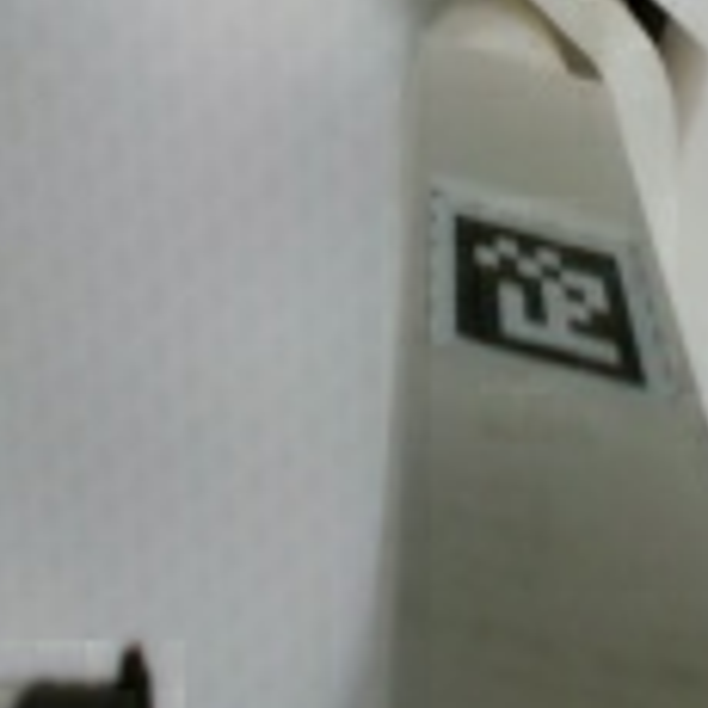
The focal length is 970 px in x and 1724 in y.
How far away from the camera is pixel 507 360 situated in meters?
0.097

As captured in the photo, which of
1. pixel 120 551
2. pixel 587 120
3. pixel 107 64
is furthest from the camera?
pixel 120 551

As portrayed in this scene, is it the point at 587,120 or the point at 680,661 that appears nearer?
the point at 680,661

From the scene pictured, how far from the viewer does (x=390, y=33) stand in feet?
0.594

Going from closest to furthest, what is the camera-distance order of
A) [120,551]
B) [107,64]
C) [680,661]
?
[680,661], [107,64], [120,551]

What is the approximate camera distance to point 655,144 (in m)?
0.154

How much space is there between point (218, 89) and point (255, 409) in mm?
37

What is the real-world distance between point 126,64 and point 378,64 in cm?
4.6

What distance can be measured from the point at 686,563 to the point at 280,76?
0.119 m

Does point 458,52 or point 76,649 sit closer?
point 458,52

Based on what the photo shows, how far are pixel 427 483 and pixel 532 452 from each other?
0.011 metres

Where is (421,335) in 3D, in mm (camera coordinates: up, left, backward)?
(1, -7, -98)

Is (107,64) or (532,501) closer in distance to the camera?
(532,501)

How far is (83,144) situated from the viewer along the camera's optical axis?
190 mm

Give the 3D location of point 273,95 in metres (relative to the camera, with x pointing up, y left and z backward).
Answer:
(0.027, 0.015, -0.186)

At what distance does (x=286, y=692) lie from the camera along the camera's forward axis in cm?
21.2

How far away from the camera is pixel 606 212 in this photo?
0.123 metres

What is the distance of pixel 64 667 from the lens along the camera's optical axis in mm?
214

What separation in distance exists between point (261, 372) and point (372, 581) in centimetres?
3.4

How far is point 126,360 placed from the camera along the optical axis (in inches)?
7.83

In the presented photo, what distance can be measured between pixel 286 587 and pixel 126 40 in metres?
0.069

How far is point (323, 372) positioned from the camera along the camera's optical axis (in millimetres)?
196

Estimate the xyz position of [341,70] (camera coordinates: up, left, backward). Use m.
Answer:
(0.030, 0.002, -0.183)
